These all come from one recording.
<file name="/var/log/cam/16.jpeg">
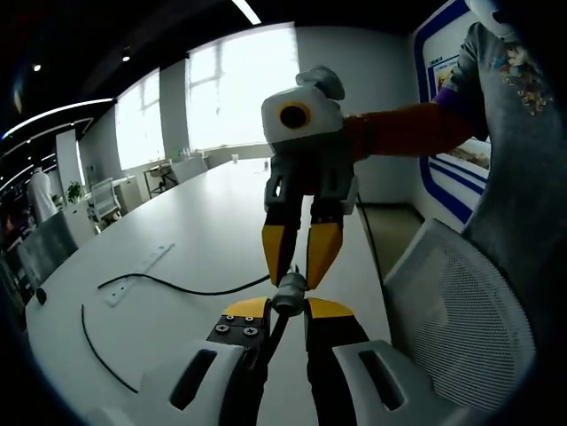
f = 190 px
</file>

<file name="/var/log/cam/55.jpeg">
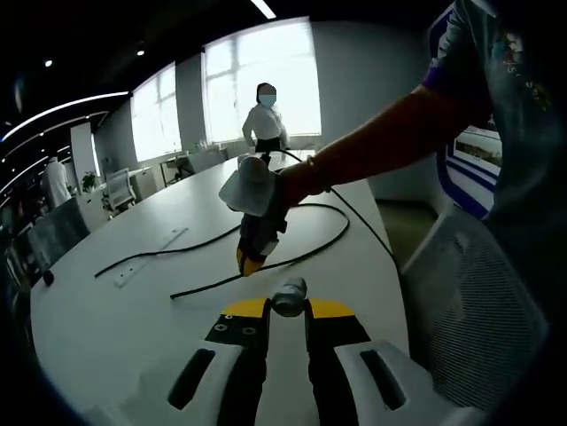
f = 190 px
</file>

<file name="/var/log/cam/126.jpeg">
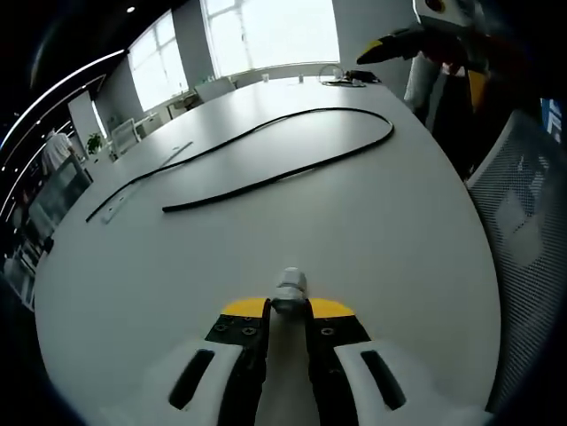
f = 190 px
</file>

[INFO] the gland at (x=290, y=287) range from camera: 11 centimeters.
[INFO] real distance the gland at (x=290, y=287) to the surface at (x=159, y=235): 18 centimeters.
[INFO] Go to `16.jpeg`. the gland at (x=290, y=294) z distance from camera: 11 centimeters.
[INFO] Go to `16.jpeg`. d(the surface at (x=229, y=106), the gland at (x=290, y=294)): 294 centimeters.
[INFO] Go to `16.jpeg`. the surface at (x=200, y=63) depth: 212 centimeters.
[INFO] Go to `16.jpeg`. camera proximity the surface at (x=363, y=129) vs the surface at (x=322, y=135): The surface at (x=322, y=135).
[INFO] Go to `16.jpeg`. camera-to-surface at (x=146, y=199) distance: 315 centimeters.
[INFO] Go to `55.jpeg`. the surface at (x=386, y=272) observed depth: 31 centimeters.
